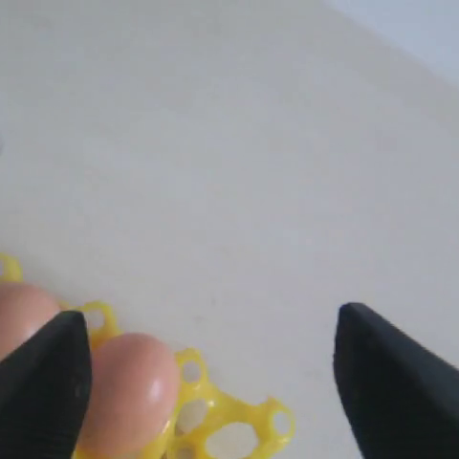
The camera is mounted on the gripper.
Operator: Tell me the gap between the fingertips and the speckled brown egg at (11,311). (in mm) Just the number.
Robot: 91
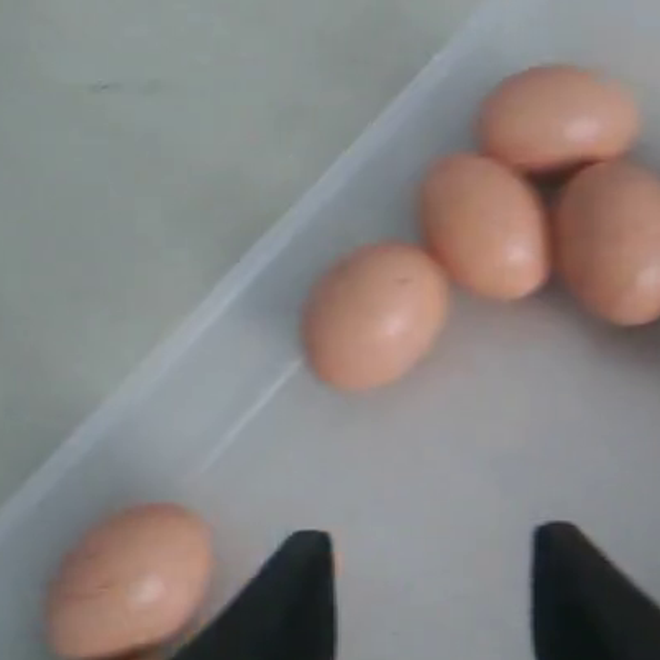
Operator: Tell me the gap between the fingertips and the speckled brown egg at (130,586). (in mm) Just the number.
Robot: 154
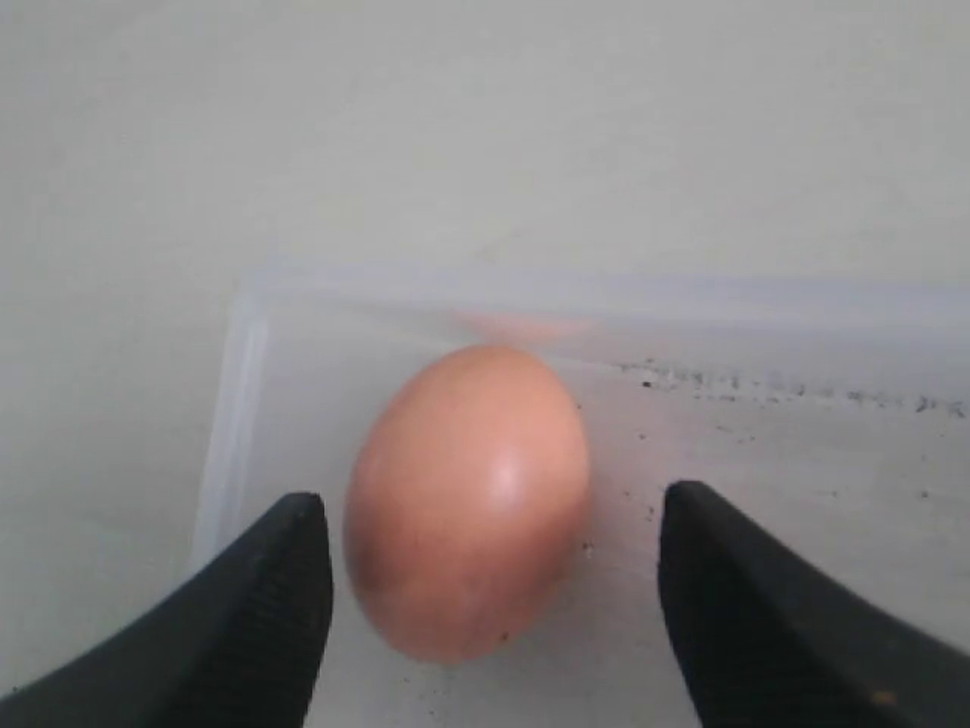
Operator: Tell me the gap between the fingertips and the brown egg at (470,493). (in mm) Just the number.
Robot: 13
